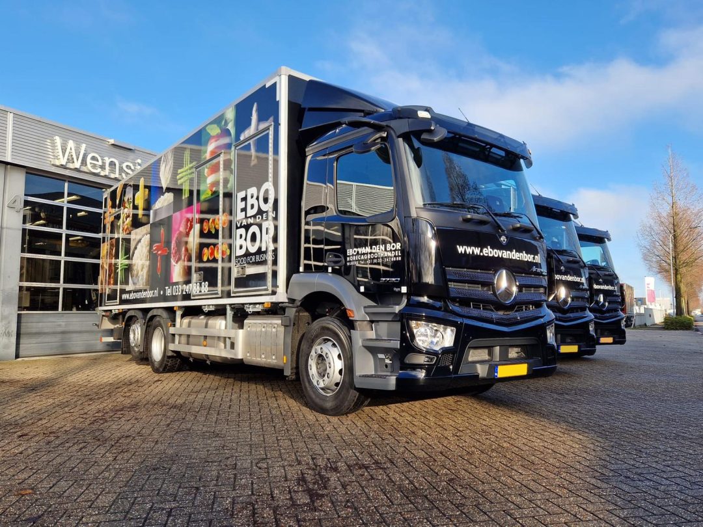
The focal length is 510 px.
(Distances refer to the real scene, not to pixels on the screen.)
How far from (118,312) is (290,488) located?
8680 mm

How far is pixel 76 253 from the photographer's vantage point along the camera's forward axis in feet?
43.9

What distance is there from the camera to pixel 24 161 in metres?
12.0

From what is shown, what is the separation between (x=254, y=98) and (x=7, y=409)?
15.3ft

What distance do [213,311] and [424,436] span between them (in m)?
3.95

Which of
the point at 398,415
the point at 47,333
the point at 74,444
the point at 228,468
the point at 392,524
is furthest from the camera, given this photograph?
the point at 47,333

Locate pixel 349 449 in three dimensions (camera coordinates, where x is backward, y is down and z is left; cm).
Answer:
(-400, 147, 2)

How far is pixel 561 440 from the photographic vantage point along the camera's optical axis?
4270mm

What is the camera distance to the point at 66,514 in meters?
2.84

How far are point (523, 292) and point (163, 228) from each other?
6.01m

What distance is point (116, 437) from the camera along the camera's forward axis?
447 cm

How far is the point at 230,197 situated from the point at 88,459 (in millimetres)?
3572

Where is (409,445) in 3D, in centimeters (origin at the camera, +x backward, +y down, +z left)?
(-413, 149, -47)

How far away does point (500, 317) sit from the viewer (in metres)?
4.61

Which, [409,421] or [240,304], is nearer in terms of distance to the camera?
[409,421]

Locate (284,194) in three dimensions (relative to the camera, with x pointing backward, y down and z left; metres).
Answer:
(-5.62, -0.77, 0.75)

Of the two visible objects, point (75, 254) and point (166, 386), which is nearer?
point (166, 386)

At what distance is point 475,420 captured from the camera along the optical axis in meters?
4.99

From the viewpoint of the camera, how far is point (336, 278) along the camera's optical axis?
4.99 metres

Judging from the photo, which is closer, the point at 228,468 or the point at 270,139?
the point at 228,468

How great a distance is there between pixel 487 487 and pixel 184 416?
3.38 meters

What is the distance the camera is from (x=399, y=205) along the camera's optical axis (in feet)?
14.9

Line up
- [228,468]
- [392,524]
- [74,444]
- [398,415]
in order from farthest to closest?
[398,415]
[74,444]
[228,468]
[392,524]
